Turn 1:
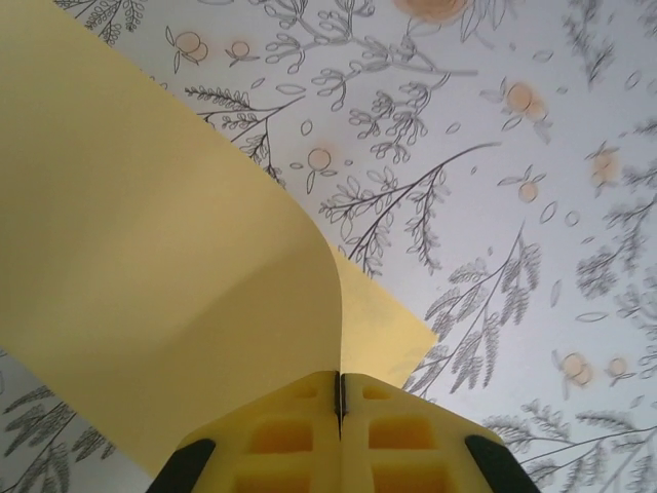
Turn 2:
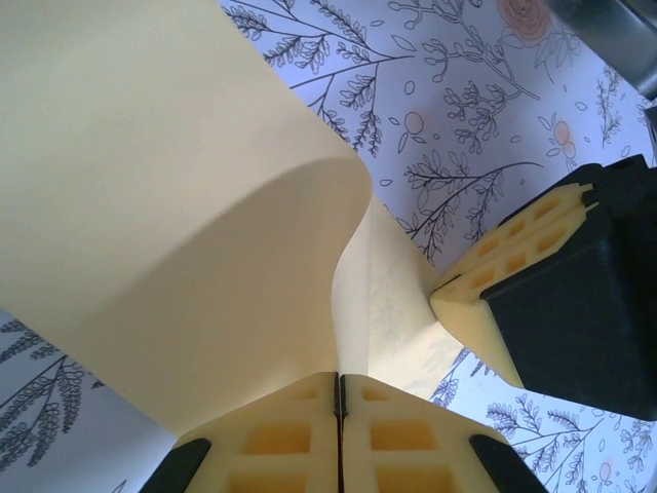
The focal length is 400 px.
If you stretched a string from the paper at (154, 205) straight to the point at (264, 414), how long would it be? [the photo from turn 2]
2.7 inches
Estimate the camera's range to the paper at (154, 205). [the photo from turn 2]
4.4 inches
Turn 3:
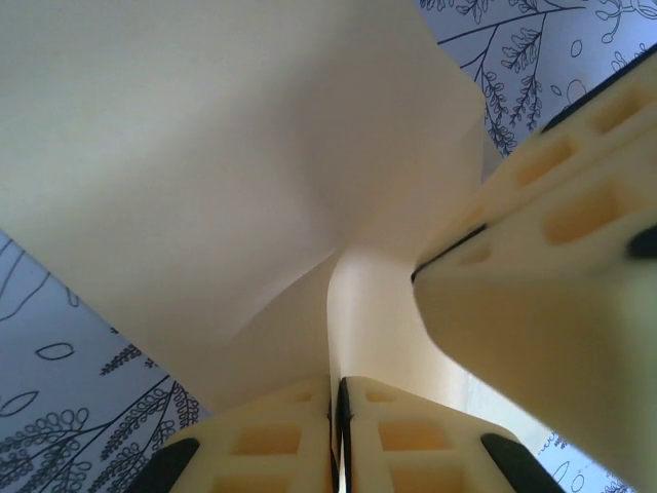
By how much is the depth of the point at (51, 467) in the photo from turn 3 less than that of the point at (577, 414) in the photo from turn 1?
3.5 inches
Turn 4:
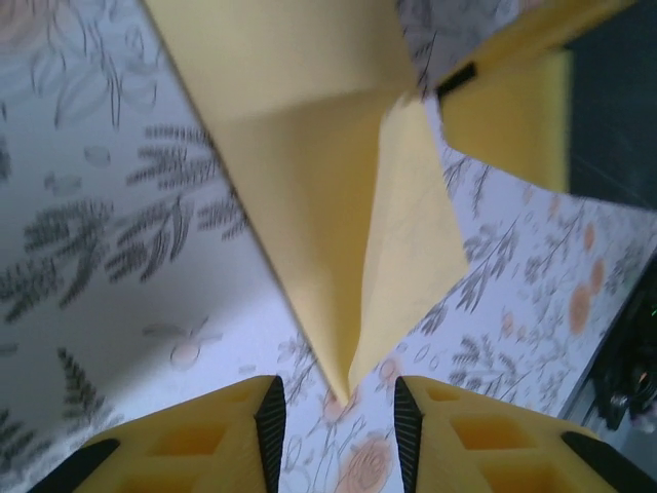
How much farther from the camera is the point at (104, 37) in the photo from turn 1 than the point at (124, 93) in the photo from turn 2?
1.7 inches
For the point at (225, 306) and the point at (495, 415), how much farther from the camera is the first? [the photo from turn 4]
2.1 inches
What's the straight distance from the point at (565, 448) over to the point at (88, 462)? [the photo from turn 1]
7.0 inches
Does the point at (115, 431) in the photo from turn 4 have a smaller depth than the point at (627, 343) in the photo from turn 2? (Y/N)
Y
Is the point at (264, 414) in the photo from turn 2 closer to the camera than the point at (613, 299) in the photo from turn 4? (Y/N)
Y
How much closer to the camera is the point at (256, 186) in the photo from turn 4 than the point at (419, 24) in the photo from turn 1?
1.8 inches
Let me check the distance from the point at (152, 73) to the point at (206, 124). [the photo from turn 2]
0.8 inches
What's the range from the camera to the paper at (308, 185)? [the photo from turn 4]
5.5 inches
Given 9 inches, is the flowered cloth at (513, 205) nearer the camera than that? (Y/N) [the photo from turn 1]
Y
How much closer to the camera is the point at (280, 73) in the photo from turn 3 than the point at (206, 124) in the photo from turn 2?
1.3 inches
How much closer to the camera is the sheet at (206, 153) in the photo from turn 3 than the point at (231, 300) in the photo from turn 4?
1.7 inches
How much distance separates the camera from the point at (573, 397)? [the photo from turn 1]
6.3 inches
